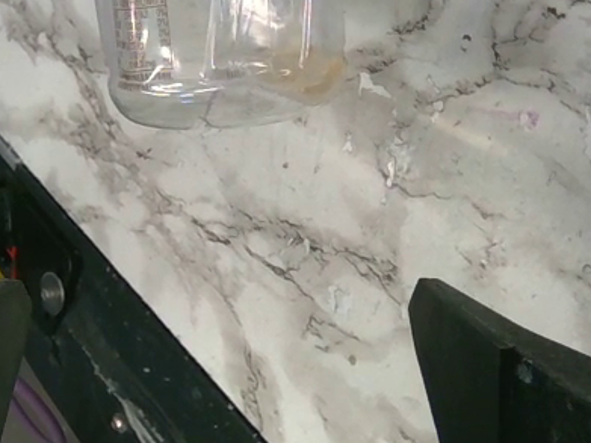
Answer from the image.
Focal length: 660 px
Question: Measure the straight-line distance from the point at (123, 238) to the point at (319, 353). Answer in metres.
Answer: Approximately 0.156 metres.

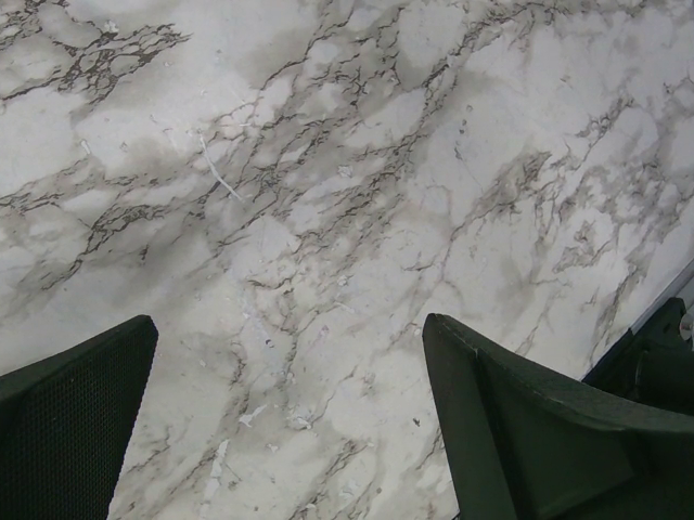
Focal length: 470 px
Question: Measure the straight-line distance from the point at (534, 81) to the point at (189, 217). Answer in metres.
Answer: Approximately 0.305 metres.

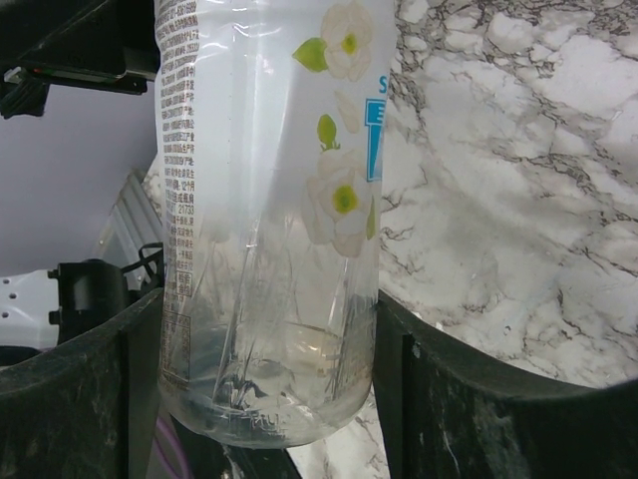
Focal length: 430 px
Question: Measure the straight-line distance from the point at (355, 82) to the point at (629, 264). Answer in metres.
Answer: Approximately 0.224 metres.

